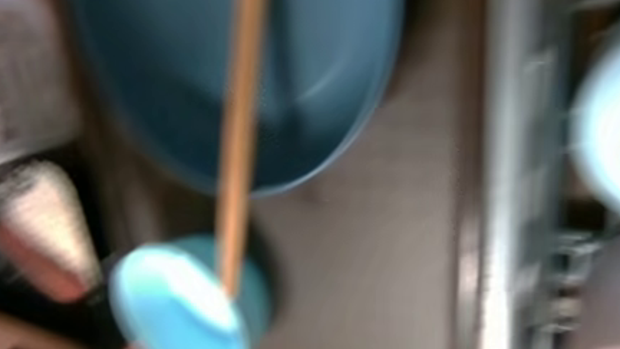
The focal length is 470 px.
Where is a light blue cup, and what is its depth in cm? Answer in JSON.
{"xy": [194, 331], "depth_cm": 39.1}
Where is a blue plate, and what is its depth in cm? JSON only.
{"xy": [152, 13], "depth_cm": 28.7}
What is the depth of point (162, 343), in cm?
37.6
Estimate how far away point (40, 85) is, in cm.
34.7
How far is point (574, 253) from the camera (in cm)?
22.9
